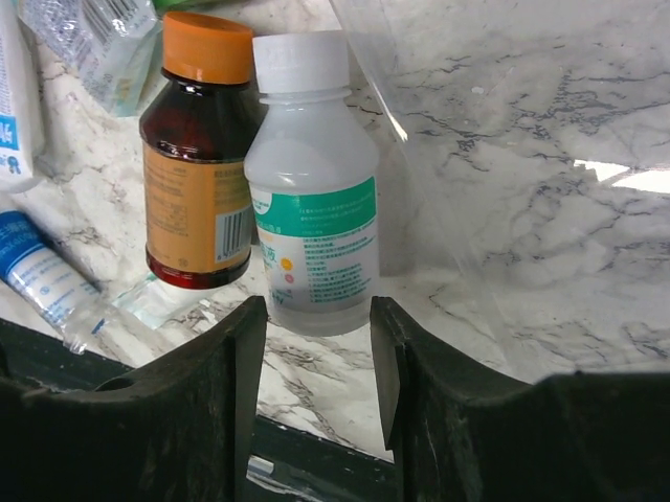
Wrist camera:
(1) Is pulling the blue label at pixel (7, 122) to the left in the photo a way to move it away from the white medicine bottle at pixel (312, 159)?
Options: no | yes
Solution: yes
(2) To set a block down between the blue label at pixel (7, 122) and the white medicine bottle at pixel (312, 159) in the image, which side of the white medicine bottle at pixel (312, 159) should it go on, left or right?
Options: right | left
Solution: left
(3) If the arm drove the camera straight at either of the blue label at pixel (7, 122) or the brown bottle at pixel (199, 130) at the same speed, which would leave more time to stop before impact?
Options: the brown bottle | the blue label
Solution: the blue label
